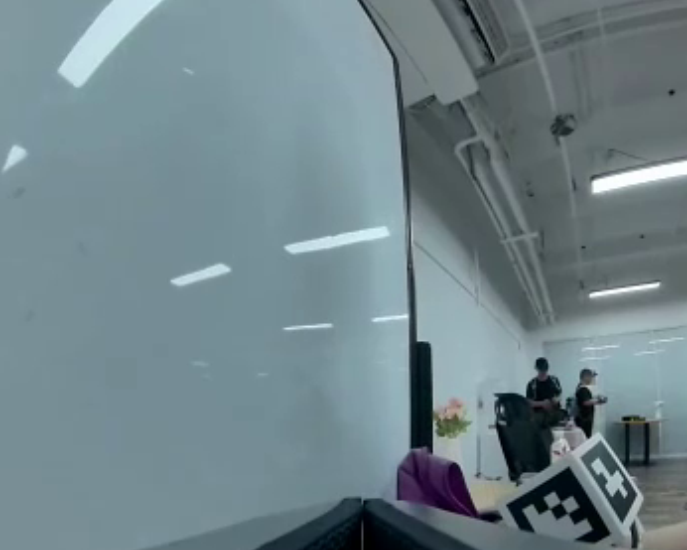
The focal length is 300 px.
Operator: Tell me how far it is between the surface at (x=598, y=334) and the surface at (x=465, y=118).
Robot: 12.8 feet
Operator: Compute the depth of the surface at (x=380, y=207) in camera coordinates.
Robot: 1.1 feet
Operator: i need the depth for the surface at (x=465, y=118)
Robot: 6.4 feet
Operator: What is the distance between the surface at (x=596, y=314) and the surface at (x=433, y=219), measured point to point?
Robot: 11.6 feet
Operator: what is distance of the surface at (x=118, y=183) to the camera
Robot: 0.4 feet
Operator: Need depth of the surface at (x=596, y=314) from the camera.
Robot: 12.3 feet
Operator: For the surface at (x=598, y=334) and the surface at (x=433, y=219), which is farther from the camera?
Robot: the surface at (x=598, y=334)
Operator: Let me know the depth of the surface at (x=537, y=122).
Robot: 8.3 feet
